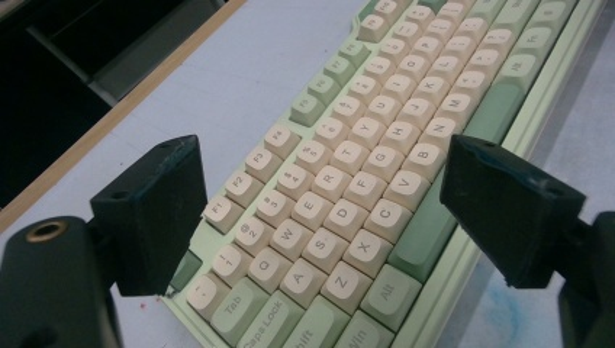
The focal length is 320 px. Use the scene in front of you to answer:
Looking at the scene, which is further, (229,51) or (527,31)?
(229,51)

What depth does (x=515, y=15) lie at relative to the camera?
7.57 inches

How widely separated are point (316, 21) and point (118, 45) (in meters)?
1.445

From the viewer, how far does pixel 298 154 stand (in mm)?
184

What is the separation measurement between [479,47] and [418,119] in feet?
0.214

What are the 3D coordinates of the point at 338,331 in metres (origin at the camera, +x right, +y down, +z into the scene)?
(0.013, 0.066, 0.131)

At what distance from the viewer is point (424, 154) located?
16.0cm

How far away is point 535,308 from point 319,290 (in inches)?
3.62

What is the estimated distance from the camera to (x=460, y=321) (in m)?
0.139

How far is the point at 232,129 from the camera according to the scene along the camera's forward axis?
28.2 cm

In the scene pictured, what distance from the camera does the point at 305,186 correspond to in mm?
175

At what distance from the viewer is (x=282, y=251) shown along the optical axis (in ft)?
0.523

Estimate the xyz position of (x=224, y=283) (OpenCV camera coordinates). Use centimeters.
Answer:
(-4.3, 5.6, 16.1)

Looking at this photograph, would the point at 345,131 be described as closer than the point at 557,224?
No

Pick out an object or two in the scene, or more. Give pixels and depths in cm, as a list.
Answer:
- long green space bar (425, 235): 13.9 cm

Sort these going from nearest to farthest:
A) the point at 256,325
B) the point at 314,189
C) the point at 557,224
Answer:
the point at 557,224 < the point at 256,325 < the point at 314,189

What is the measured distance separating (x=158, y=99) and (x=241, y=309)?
0.302m

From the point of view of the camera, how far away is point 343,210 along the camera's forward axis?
158 mm
